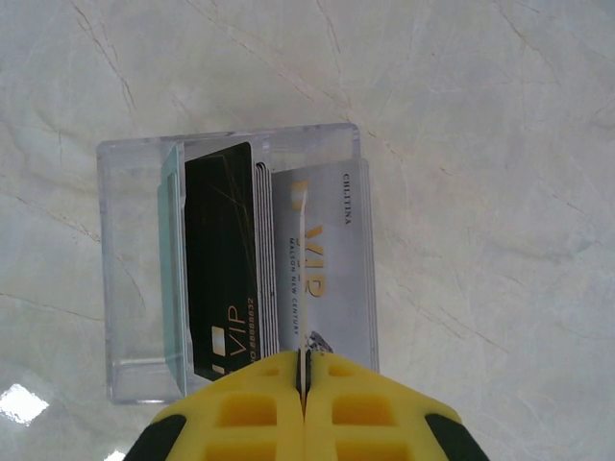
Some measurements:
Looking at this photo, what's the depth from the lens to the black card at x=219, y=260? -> 0.145 m
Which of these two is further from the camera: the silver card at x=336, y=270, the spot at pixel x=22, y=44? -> the spot at pixel x=22, y=44
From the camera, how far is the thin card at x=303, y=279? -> 0.140 m
